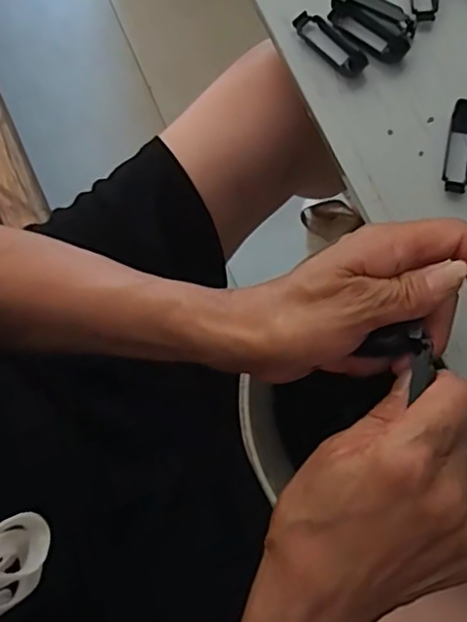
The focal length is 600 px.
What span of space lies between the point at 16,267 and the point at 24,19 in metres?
0.95

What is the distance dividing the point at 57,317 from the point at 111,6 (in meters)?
0.94

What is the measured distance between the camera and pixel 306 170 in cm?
47.1

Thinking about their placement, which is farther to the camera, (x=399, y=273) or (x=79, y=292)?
(x=79, y=292)

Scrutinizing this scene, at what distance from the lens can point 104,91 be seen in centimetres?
108.8

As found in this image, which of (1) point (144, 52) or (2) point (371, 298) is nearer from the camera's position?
(2) point (371, 298)

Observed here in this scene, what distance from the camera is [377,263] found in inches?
10.30

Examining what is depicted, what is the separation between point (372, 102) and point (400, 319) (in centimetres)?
16.7

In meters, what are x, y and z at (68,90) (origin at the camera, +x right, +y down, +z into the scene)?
(-0.290, -0.400, 1.098)

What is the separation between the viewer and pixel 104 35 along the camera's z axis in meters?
1.07

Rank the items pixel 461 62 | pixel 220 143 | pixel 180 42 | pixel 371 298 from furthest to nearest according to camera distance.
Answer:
pixel 180 42 → pixel 220 143 → pixel 461 62 → pixel 371 298

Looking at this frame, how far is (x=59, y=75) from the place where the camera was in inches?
43.10

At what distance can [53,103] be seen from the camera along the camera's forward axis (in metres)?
1.11

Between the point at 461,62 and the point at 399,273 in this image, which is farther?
the point at 461,62

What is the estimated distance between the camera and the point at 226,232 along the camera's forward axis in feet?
1.62

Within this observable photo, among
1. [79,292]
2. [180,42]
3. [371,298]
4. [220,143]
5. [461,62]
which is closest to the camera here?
[371,298]

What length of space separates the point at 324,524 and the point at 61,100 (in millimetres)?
1035

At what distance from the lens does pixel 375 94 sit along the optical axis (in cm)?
36.4

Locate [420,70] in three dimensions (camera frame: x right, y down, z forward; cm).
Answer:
(11.9, -15.3, 35.9)

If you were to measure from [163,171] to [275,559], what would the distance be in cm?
32.5

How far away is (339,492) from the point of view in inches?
9.37

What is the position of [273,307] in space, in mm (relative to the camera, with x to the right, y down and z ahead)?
(19, -3, 266)

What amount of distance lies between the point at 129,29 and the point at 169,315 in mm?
935
